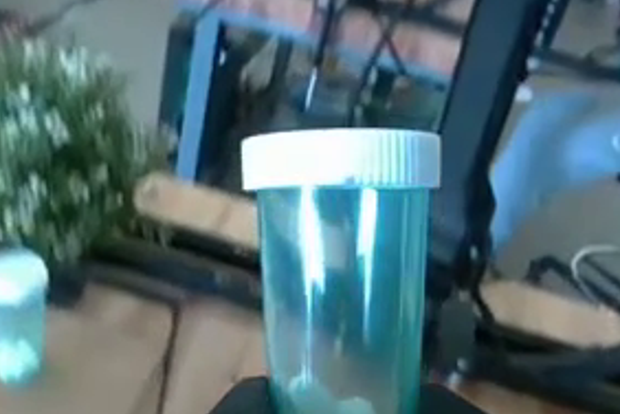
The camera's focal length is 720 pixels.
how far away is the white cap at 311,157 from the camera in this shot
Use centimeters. Roughly 9 centimeters from the viewpoint.
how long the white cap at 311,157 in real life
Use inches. I'd say 1 inch.
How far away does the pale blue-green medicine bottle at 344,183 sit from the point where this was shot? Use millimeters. Looks like 93 millimeters.
